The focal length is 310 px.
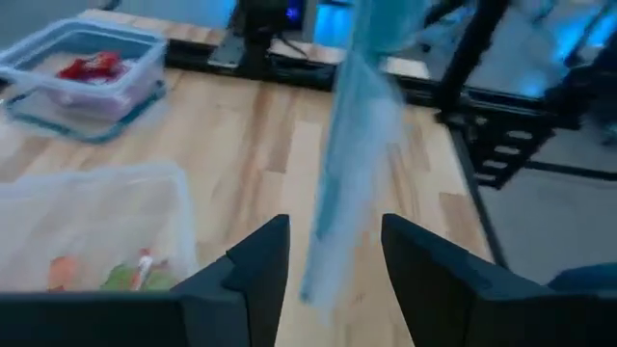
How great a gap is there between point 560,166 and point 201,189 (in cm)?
239.6

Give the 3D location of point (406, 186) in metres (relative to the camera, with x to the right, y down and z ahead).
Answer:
(0.143, 0.017, 0.468)

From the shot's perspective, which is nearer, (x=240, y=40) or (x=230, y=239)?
(x=230, y=239)

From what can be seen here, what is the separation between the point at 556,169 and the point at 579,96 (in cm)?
173.6

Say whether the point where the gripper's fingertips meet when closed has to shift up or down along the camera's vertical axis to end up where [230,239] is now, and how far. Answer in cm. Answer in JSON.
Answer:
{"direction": "down", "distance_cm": 5.6}

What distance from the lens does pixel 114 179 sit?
397mm

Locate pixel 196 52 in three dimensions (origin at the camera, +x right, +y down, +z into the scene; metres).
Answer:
(-0.225, -0.240, 0.607)

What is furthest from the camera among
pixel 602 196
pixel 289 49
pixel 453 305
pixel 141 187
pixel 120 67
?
pixel 602 196

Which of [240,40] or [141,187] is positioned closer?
[141,187]

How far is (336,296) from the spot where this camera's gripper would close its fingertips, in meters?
0.26

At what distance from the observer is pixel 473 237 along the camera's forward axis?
419 millimetres

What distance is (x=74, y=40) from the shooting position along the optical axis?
0.54 meters

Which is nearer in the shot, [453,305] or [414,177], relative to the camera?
[453,305]

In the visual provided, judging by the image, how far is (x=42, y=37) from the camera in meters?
0.50

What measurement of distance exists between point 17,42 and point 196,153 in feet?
1.07

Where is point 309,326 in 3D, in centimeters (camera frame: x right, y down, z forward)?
(-0.1, 15.3, 31.4)

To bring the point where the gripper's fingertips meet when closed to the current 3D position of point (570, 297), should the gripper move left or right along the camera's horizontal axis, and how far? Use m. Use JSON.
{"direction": "right", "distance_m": 0.023}

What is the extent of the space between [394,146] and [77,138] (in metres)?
0.48

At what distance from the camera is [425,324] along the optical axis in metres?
0.08

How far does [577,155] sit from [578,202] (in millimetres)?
523

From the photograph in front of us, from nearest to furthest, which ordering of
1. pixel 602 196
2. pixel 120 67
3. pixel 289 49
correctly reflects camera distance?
pixel 120 67 < pixel 289 49 < pixel 602 196

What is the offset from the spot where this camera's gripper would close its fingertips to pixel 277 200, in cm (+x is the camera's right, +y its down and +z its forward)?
(-5.5, 1.5, 30.6)

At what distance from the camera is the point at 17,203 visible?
35.5cm

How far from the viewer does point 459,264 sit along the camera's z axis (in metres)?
0.07

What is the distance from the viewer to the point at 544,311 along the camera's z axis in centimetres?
4.3

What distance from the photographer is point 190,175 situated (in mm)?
421

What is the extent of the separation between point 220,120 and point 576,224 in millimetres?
1994
